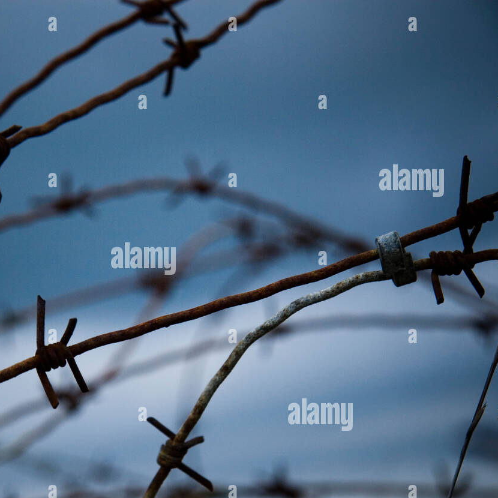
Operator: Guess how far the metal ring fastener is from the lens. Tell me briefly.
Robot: The distance from the camera to the metal ring fastener is 8.6 inches.
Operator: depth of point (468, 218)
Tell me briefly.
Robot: Point (468, 218) lies at roughly 8.8 inches from the camera.
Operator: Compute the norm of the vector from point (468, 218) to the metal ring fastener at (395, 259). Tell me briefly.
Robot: The distance from point (468, 218) to the metal ring fastener at (395, 259) is 1.0 inches.
